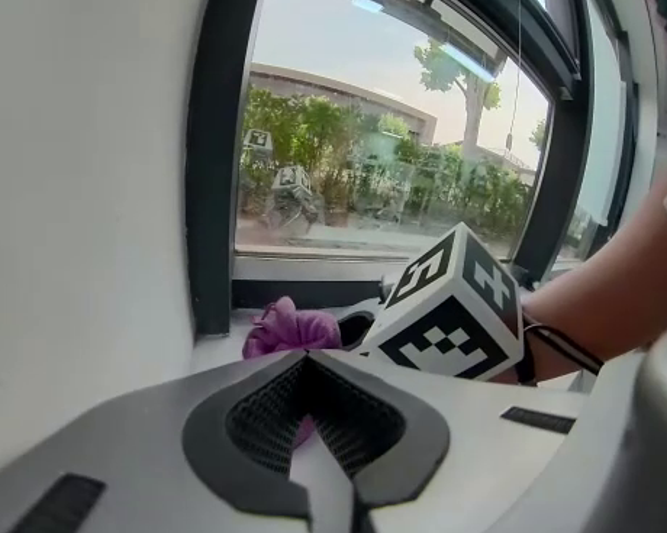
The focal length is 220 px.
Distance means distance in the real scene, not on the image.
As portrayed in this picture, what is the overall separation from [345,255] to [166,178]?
33.5 centimetres

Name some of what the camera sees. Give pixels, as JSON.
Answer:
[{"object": "low building", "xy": [331, 93]}]

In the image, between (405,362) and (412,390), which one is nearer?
(412,390)

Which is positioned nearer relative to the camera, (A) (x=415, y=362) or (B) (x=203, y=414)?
(B) (x=203, y=414)

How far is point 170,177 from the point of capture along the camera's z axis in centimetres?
12.4

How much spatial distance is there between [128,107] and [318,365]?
14.6 cm

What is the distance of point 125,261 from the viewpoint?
0.079 meters

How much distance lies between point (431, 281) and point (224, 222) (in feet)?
0.582

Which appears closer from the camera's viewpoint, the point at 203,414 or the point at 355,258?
the point at 203,414

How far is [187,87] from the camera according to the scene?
0.114m

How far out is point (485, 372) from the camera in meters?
0.112

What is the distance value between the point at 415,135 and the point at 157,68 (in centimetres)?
40.1

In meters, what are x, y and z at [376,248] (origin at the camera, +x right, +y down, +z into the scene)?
(0.089, -0.037, 0.454)

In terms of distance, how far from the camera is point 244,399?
0.065 m

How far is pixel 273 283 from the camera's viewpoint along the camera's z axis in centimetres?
29.6

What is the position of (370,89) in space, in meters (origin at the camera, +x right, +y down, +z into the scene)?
(0.069, -0.287, 0.293)

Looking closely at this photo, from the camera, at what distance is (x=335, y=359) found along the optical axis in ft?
0.323

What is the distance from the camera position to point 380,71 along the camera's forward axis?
283 mm
